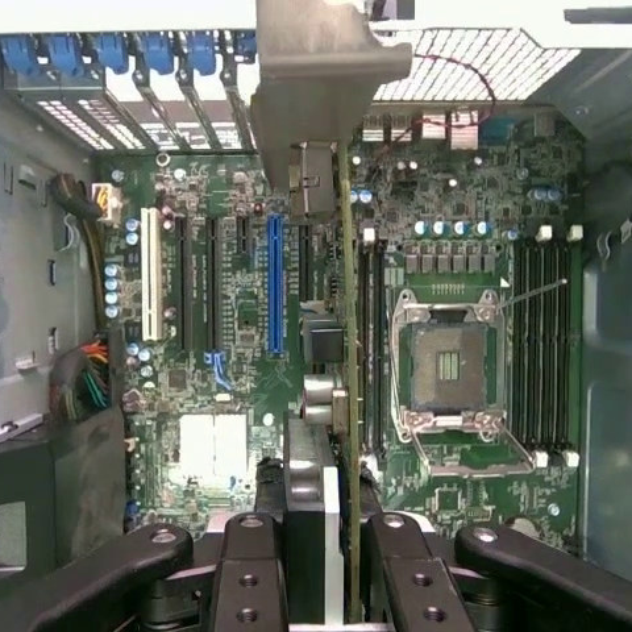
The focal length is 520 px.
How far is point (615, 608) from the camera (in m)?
0.08
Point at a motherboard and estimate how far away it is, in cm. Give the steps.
Position in the image: (225, 295)
Endpoints: (124, 330), (578, 334)
Size in the image = √((578 - 124)² + (334 - 330)²) = 454 px
Real size ≈ 30.5 cm
Depth = focal length × real size / size in the image = 520 × 30.5 / 454 = 34.9 cm
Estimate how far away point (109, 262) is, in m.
0.35
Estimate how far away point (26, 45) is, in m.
0.22
